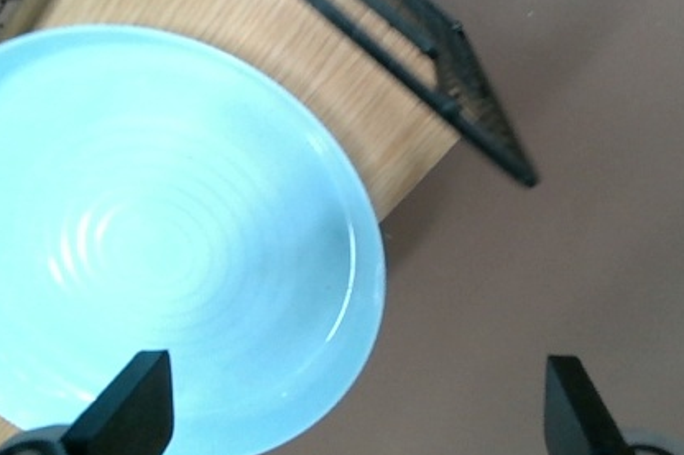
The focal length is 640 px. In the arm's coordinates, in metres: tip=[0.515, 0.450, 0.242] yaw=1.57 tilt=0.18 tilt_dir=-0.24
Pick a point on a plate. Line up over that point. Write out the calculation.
Plate: pixel (112, 191)
Where the gripper would land: (383, 246)
Gap right in the image ~ -0.104 m
Gap up in the image ~ 0.018 m
Image right, in the arm's axes = (cos(yaw), sin(yaw)) = (cos(1.57), sin(1.57)) = (0.001, 1.000)
Image up, in the arm's axes = (-sin(yaw), cos(yaw)) = (-1.000, 0.001)
Move = gap right * image right + gap up * image up = -0.104 * (0.001, 1.000) + 0.018 * (-1.000, 0.001) = (-0.018, -0.104) m
Target = tip + move = (0.515, 0.450) + (-0.018, -0.104) = (0.497, 0.346) m
Distance to move = sqrt((-0.018)**2 + (-0.104)**2) = 0.106 m
Lined up before the move (within 0.02 m)? 0.106 >= 0.02, so no
